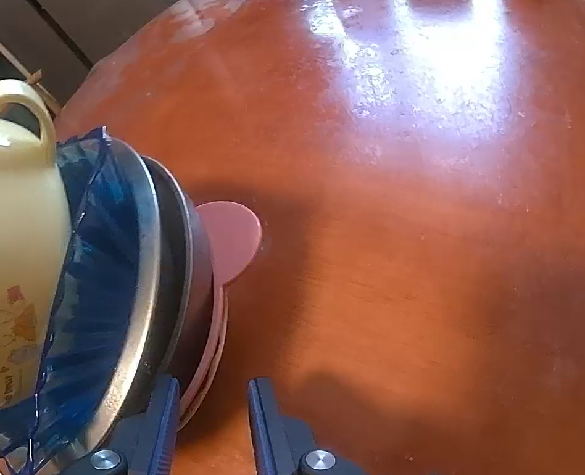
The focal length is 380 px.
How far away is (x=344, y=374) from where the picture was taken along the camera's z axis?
0.14 meters

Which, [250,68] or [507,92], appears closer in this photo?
[507,92]

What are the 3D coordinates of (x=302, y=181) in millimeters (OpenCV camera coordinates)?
(6, -31, 206)

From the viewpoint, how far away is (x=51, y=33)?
968 millimetres

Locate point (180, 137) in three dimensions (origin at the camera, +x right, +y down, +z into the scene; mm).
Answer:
(-81, -76, 270)

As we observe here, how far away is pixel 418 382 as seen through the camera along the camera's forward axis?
0.432ft

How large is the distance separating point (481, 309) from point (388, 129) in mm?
115

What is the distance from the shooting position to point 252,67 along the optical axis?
0.978 feet

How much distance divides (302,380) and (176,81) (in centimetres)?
30.2

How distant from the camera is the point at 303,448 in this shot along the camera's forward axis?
0.08 m

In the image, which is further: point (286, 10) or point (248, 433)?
point (286, 10)

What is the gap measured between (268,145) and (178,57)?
223 millimetres

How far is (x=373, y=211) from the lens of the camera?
0.18 metres

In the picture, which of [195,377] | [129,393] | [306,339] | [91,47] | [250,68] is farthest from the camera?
[91,47]

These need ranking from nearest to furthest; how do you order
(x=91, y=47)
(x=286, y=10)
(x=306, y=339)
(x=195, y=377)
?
(x=195, y=377) < (x=306, y=339) < (x=286, y=10) < (x=91, y=47)

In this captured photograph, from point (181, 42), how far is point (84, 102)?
0.14 m

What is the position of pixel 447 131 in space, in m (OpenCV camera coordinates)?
(0.088, -0.060, 0.196)

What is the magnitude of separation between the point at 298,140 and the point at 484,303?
5.51 inches

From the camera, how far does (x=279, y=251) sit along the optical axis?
0.605 ft

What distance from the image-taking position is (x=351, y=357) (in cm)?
14.5

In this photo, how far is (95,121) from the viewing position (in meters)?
0.35

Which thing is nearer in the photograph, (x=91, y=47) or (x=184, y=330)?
(x=184, y=330)

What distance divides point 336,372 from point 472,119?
0.16m
